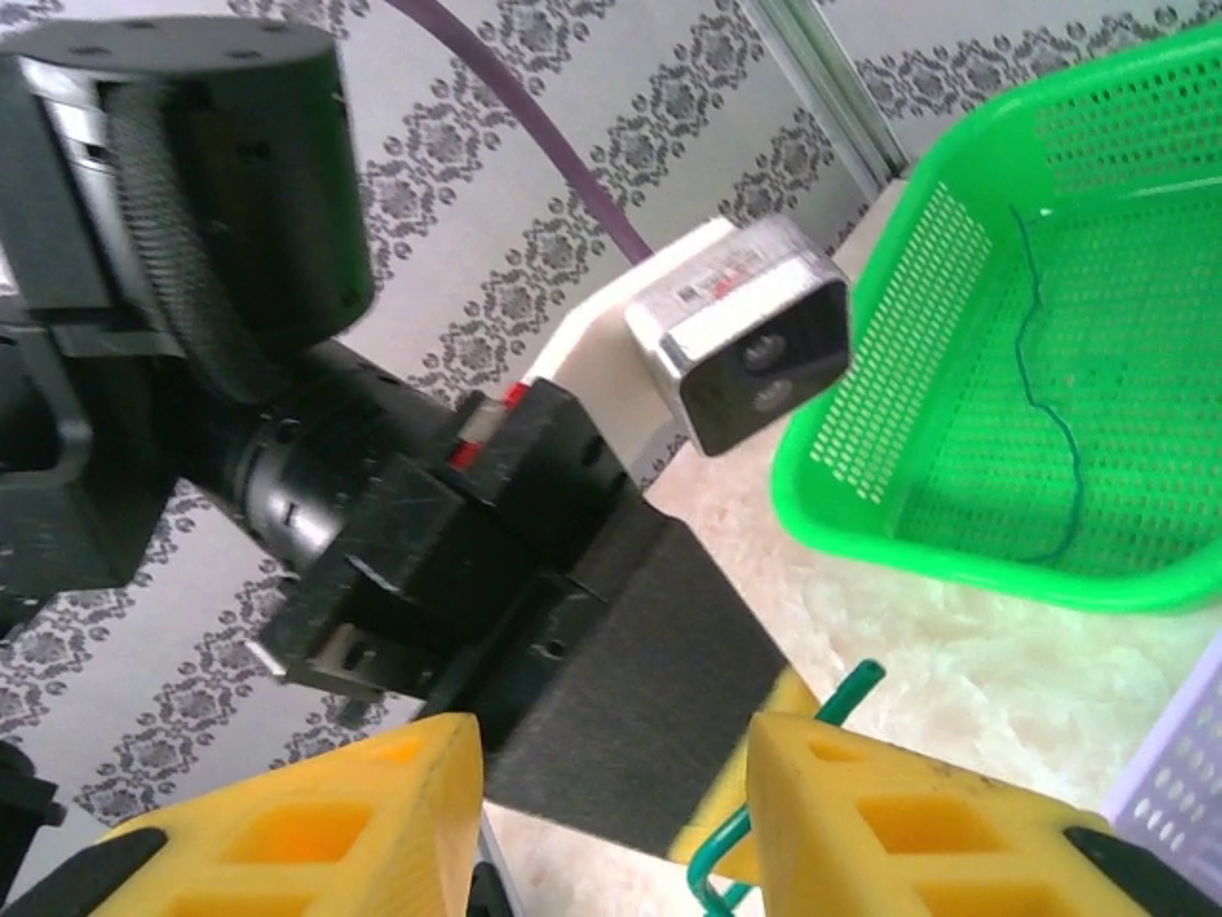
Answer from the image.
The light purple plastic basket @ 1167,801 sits thirty centimetres from the camera.
